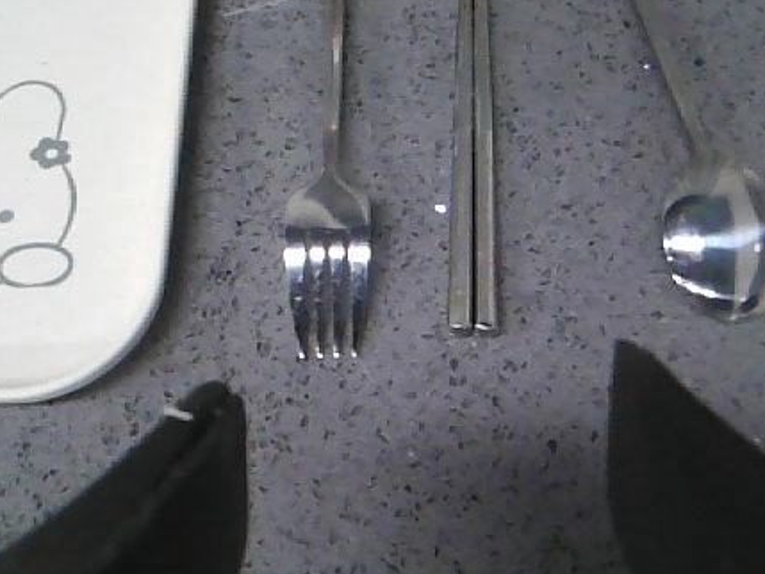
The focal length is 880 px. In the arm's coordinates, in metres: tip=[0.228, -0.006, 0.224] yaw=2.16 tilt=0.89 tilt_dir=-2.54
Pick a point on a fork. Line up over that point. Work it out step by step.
Fork: at (327, 213)
Where the gripper would land: (447, 569)
Error right in the picture ~ -0.033 m
Error up in the picture ~ 0.095 m
Picture right, in the arm's axes = (cos(yaw), sin(yaw)) = (cos(2.16), sin(2.16)) = (-0.556, 0.831)
Picture up, in the arm's axes = (-sin(yaw), cos(yaw)) = (-0.831, -0.556)
Move = error right * picture right + error up * picture up = -0.033 * (-0.556, 0.831) + 0.095 * (-0.831, -0.556) = (-0.061, -0.080) m
Goal = tip + move = (0.228, -0.006) + (-0.061, -0.080) = (0.167, -0.086) m
Distance to move = sqrt((-0.061)**2 + (-0.080)**2) = 0.101 m
Lined up before the move (within 0.02 m)? 0.101 >= 0.02, so no
